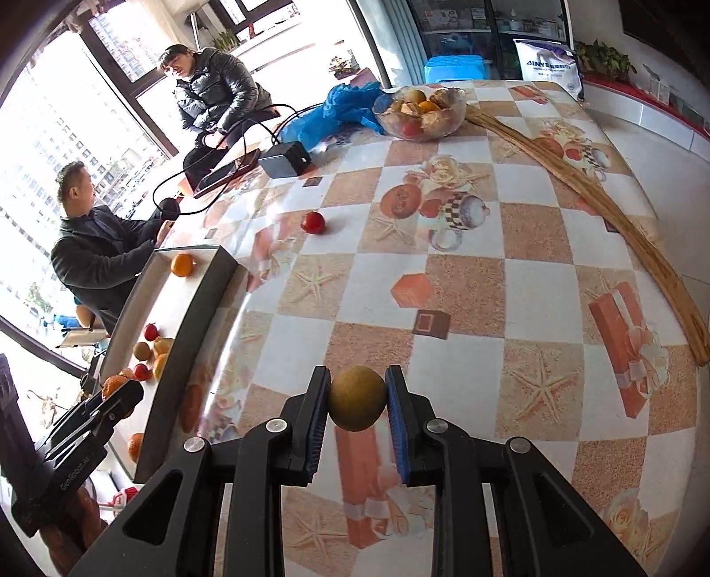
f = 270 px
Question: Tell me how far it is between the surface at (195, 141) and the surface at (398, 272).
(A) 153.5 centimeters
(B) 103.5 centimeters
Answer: (A) 153.5 centimeters

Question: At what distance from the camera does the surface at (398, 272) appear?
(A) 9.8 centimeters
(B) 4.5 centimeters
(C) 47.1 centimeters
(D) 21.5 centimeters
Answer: (D) 21.5 centimeters

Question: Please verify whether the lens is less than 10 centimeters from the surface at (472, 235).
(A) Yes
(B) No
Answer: (B) No

